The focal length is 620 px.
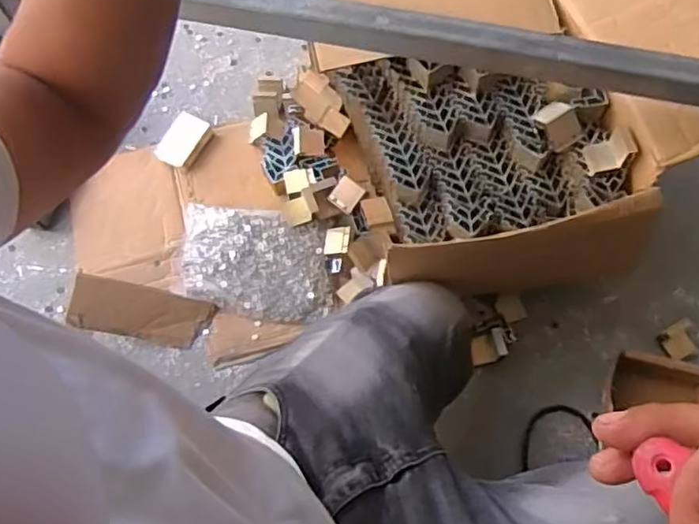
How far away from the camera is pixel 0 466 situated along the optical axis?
254 mm

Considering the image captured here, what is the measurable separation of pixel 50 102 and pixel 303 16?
16.07 inches

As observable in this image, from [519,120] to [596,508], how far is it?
1.652 feet

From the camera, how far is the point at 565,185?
83.6 centimetres

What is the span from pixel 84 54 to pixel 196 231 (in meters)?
0.619

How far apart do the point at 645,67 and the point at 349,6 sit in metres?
0.343

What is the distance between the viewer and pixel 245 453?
16.84 inches

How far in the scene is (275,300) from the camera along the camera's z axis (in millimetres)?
953

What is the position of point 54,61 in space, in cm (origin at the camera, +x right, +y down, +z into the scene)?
(-17.8, -12.2, 38.8)

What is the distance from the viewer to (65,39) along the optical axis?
0.380 metres

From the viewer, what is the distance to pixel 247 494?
383 millimetres

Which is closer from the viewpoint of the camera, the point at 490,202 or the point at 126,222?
the point at 490,202

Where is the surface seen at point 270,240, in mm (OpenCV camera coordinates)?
(-121, -33, 968)

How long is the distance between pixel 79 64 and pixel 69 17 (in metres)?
0.027

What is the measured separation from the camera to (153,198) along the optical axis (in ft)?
3.412

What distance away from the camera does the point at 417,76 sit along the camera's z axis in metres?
0.856

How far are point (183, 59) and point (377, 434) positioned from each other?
83.2cm

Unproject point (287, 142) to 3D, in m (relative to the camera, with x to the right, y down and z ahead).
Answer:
(-0.099, -0.194, 1.015)

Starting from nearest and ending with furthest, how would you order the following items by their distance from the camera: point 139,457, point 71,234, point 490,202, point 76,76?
point 139,457 < point 76,76 < point 490,202 < point 71,234

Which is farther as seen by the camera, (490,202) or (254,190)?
(254,190)

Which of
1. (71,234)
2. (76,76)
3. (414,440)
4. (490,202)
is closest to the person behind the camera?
(76,76)

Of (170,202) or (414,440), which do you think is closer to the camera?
(414,440)

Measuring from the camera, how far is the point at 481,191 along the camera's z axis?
84.0cm
